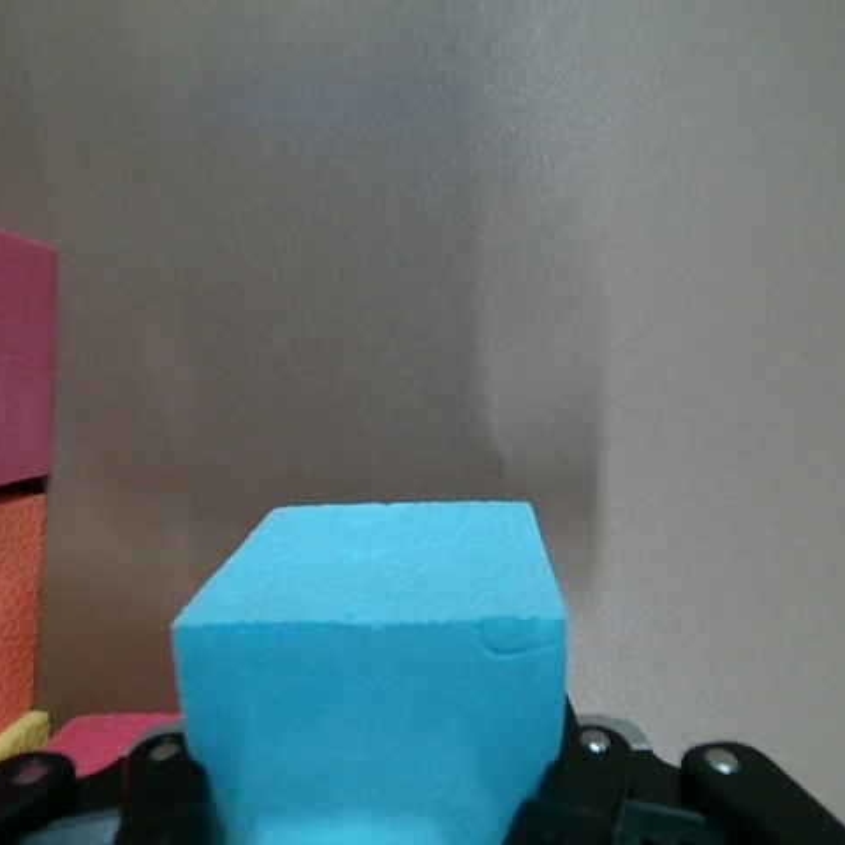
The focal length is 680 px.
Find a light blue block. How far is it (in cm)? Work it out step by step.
Position in the image: (374, 652)
Opposite edges: (176, 673), (564, 673)
Size in pixels = 564 − 176 = 388 px
Physical size ≈ 5.7 cm
Distance from the camera = focal length × physical size ÷ size in pixels = 680 × 5.7 ÷ 388 = 10.0 cm
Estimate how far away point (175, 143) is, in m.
0.177
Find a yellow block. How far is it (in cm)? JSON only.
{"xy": [29, 731], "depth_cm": 17.5}
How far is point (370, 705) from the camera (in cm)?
10.0
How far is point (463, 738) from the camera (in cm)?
10.1
